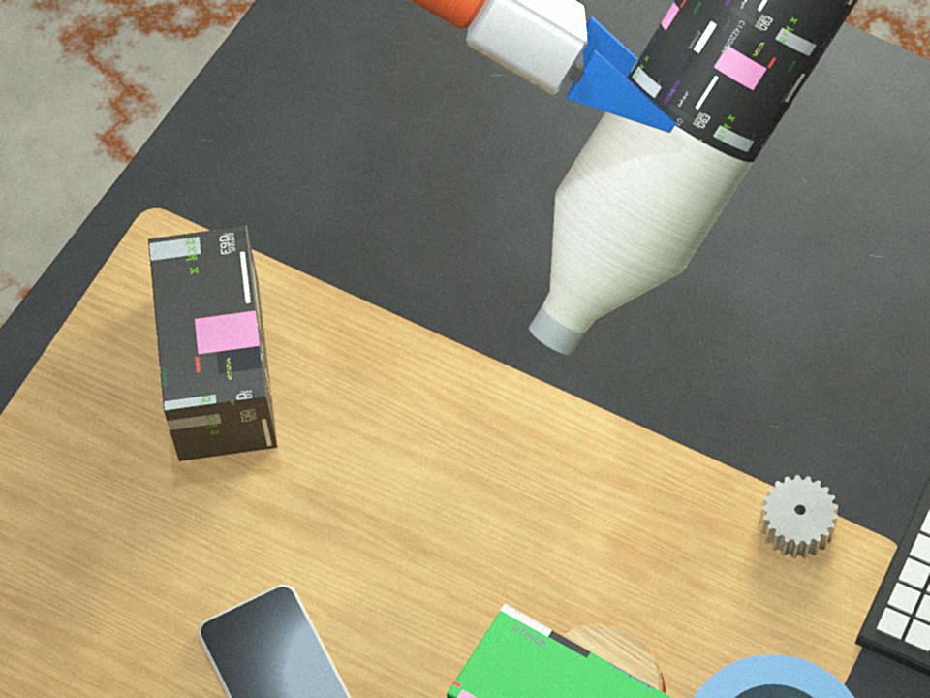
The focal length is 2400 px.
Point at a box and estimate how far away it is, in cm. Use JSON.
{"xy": [211, 343], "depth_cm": 157.4}
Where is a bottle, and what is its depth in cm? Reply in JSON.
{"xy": [686, 172], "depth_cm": 135.6}
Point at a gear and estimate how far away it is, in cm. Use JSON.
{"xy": [798, 517], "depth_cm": 156.0}
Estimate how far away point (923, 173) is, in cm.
171.1
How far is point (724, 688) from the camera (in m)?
1.480
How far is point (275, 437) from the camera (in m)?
1.609
